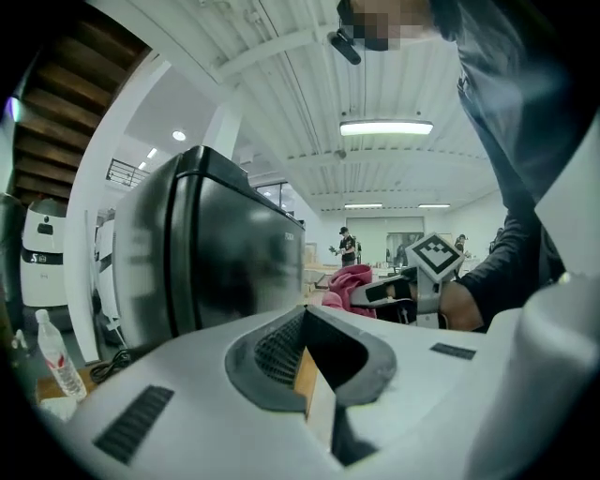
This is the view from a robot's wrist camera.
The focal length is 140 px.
(1) Camera distance of the spot at pixel (408, 215)? No need to be exact. Tell me briefly.
Solution: From the lens, the spot at pixel (408, 215) is about 4.8 m away.
(2) What's the depth of the spot at pixel (408, 180) in this frame? No need to be exact. Tell me briefly.
Solution: The distance from the camera to the spot at pixel (408, 180) is 3.0 m.
(3) What depth would a depth sensor at the camera report for the spot at pixel (247, 162)? No need to be exact. Tell me briefly.
Solution: The spot at pixel (247, 162) lies at roughly 5.5 m from the camera.
(4) i need the depth for the spot at pixel (201, 249)
No need to be exact. Tell me briefly.
Solution: The range from the camera to the spot at pixel (201, 249) is 0.1 m.
